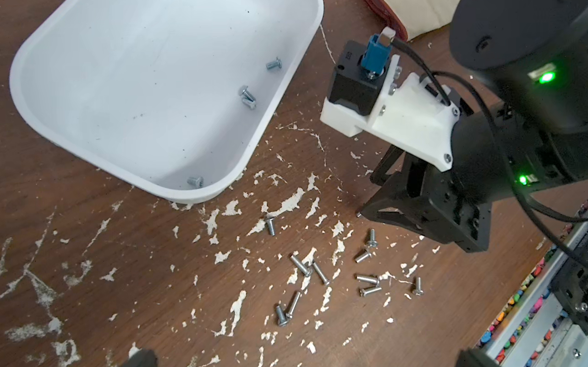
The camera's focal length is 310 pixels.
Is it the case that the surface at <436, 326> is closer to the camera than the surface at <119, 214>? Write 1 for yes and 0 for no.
0
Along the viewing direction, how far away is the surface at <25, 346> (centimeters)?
Roughly 21.6 cm
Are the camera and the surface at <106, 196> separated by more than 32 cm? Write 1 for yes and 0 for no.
0
